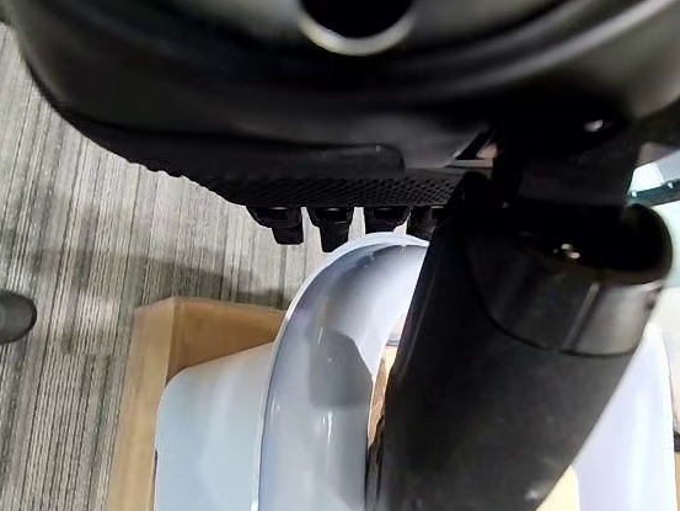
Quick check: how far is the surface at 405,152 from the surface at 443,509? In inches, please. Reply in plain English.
The segment joining the surface at 405,152 and the surface at 443,509 has a length of 3 inches.
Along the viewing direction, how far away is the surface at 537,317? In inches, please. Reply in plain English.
The camera sees the surface at 537,317 at a depth of 2 inches.
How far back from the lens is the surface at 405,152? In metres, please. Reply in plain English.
Looking through the camera, the surface at 405,152 is about 0.06 metres away.
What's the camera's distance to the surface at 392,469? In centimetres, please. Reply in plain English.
Along the camera's viewing axis, the surface at 392,469 is 8 centimetres out.
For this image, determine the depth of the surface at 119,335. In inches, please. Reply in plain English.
From the viewpoint of this photo, the surface at 119,335 is 20 inches away.
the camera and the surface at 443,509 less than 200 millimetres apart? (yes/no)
yes
